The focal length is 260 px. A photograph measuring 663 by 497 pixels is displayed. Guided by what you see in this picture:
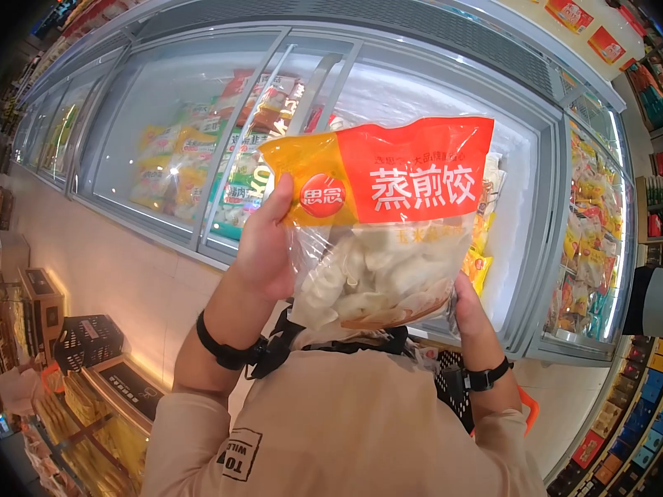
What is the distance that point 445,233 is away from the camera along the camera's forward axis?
223 millimetres

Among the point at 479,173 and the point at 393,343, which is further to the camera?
the point at 393,343

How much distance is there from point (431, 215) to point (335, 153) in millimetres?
105

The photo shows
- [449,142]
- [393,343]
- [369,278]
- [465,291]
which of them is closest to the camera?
[449,142]

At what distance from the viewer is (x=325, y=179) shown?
241 mm

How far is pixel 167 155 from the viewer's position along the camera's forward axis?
78.5 cm

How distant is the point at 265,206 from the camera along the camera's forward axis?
22.4cm

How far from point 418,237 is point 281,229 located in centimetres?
12.5

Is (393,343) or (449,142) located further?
(393,343)

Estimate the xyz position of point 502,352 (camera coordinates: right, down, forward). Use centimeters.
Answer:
(26.5, 16.1, 30.9)

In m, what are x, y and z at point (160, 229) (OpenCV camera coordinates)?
(-0.445, -0.051, 0.557)

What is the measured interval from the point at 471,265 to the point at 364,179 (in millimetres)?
654

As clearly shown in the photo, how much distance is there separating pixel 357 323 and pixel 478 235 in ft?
2.31

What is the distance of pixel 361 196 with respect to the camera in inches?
9.07

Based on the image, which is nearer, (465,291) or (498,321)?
(465,291)

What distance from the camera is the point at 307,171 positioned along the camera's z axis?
9.67 inches

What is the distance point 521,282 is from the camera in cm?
51.5

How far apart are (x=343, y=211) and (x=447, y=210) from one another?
0.323ft

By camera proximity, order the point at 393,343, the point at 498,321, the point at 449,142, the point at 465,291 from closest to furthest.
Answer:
the point at 449,142
the point at 465,291
the point at 393,343
the point at 498,321

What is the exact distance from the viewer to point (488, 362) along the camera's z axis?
305 mm

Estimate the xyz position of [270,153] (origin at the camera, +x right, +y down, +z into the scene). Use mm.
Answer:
(-64, -101, 252)

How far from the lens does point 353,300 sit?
0.25 m

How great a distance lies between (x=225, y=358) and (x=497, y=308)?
2.175 ft
